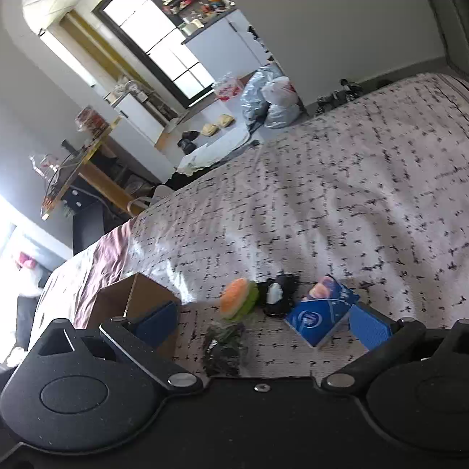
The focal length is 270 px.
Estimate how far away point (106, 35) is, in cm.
208.5
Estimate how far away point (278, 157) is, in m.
0.50
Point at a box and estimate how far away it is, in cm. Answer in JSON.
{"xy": [135, 299], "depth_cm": 33.9}
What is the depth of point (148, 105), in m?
2.67
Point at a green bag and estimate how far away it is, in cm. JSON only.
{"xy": [223, 345], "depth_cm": 29.0}
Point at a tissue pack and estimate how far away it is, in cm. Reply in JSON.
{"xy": [321, 314], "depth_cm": 25.9}
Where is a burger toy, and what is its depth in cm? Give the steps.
Pixel: (238, 299)
Opposite edges: (227, 321), (247, 279)
Size in pixels = √((247 - 227)² + (321 - 279)²) = 47 px
Actual size ≈ 5.7 cm
Distance = focal length × actual size / size in pixels = 270 × 5.7 / 47 = 32.7 cm
